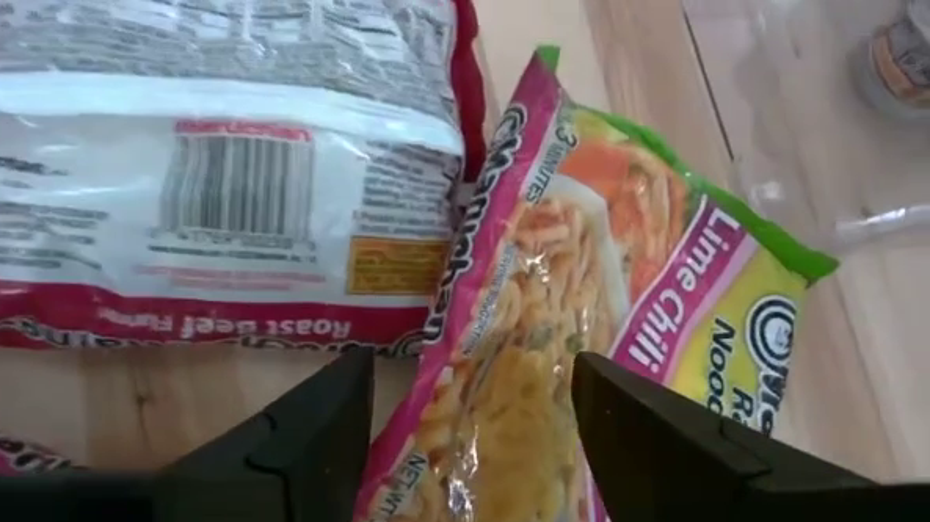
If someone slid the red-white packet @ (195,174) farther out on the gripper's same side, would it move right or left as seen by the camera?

Left

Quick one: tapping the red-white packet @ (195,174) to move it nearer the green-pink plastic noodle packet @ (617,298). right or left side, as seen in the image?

Left

